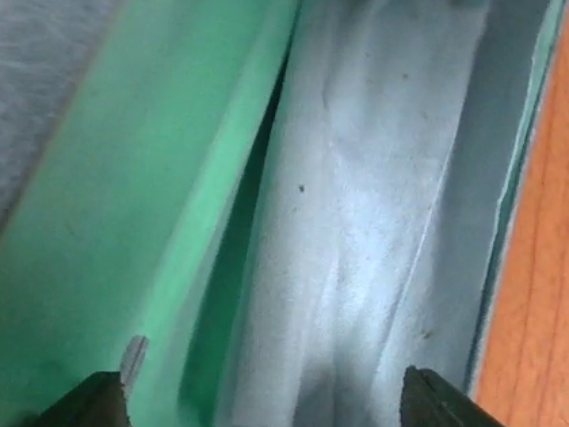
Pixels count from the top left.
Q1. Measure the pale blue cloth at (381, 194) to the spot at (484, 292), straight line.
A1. 1.2 inches

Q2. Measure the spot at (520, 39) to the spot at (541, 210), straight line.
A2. 1.7 inches

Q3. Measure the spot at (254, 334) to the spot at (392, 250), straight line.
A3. 1.5 inches

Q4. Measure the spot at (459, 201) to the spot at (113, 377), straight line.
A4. 3.3 inches

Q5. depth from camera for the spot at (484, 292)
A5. 4.7 inches

